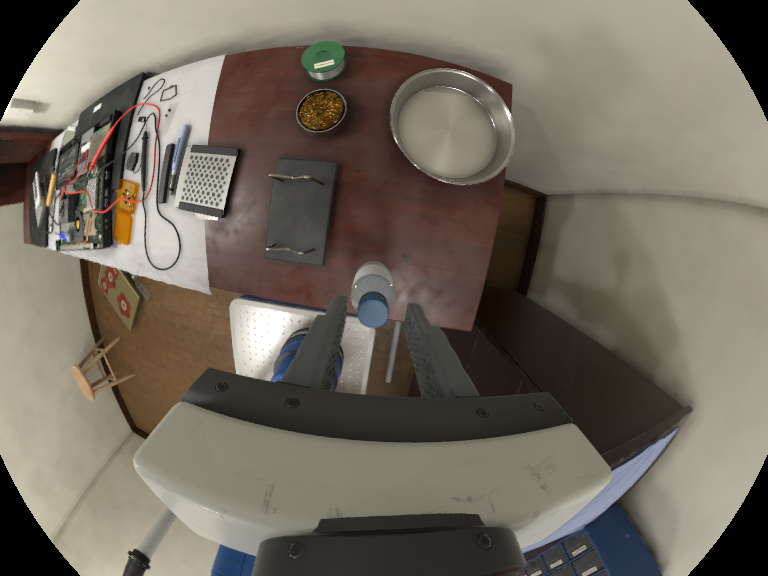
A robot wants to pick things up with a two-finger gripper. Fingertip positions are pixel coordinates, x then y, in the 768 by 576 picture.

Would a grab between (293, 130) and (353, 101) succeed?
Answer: Yes

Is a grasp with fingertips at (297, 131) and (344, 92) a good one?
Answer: Yes

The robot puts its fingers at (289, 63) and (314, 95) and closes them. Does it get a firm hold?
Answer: No

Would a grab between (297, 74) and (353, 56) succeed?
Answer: Yes

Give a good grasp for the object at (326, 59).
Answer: [[298, 73], [352, 57]]

